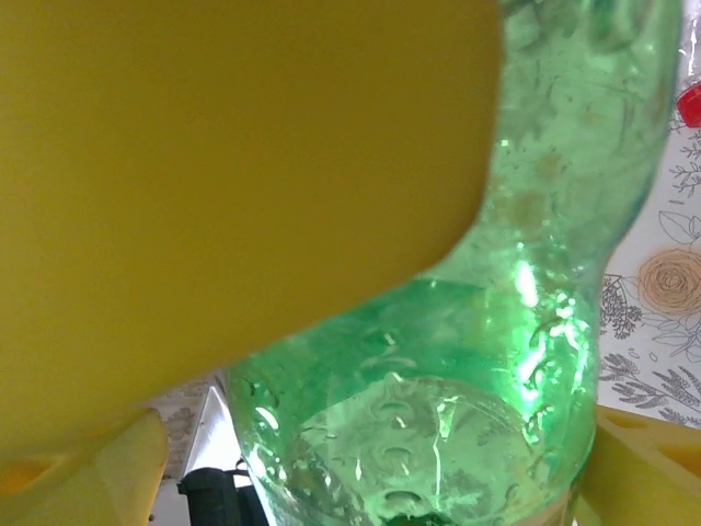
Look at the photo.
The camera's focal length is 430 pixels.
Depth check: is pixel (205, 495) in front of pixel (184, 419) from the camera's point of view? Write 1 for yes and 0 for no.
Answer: 1
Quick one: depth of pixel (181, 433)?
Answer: 76.2 cm.
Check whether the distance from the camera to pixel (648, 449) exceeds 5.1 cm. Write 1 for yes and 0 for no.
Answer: 1
